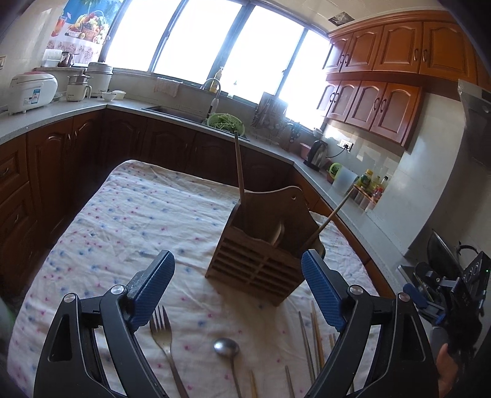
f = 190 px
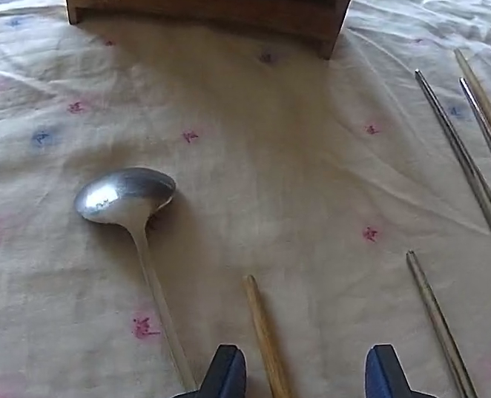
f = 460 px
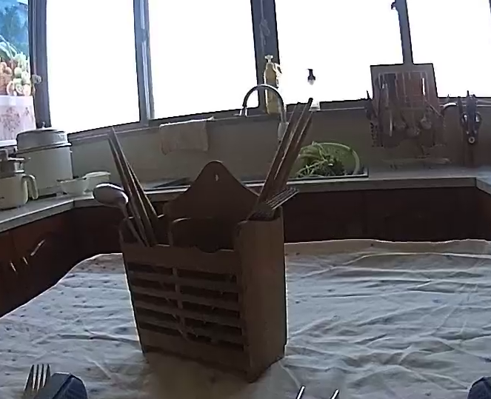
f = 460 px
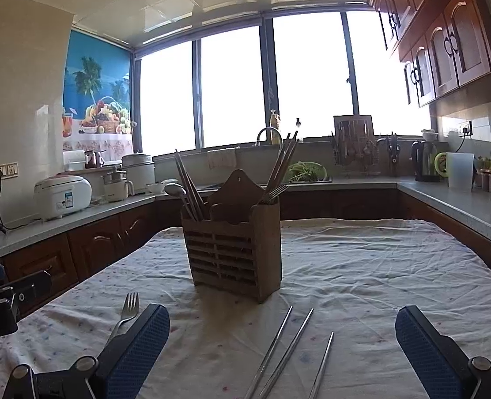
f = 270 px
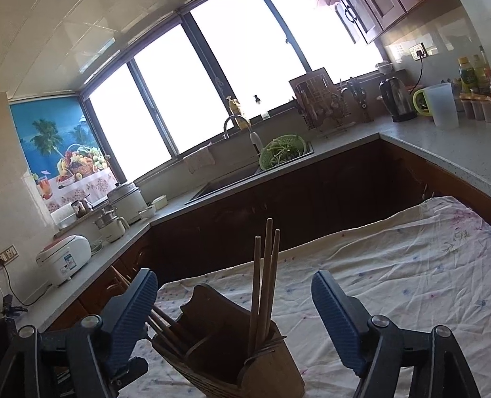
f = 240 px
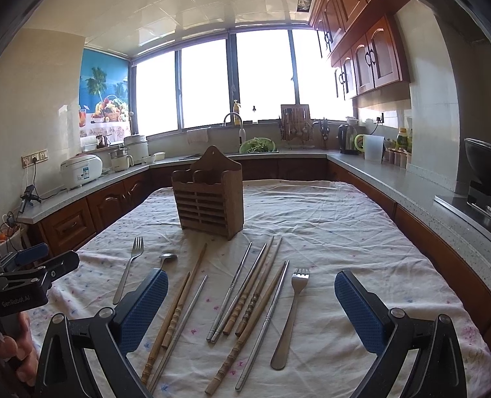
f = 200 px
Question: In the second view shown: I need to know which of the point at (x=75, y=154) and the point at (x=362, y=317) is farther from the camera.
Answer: point at (x=75, y=154)

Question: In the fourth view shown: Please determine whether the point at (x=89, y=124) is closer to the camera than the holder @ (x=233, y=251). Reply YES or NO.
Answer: NO

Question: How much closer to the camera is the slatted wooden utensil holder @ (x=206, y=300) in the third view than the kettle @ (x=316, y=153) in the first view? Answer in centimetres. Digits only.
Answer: 95.6

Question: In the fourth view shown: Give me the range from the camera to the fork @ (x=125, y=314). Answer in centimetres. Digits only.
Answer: 35.3

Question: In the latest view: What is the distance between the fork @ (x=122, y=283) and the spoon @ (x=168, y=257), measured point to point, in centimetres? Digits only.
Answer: 10.1

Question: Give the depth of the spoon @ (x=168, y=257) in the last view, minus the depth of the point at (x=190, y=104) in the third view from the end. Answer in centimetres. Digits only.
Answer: -199.2

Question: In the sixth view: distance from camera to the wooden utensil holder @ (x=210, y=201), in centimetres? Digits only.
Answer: 39.2

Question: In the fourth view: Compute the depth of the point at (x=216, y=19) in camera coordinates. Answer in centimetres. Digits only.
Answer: 209.6

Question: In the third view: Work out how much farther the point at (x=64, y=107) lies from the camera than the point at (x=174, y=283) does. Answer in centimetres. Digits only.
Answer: 206.0

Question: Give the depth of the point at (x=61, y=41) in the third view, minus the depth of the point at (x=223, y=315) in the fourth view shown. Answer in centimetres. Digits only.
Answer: 207.6

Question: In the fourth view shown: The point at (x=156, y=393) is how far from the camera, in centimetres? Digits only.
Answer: 19.9

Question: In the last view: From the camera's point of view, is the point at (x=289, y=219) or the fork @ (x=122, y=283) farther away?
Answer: point at (x=289, y=219)

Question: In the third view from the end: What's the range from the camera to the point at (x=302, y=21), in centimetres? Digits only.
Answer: 194.1

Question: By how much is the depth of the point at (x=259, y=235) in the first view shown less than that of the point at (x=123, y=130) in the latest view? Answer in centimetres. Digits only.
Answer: 169.1

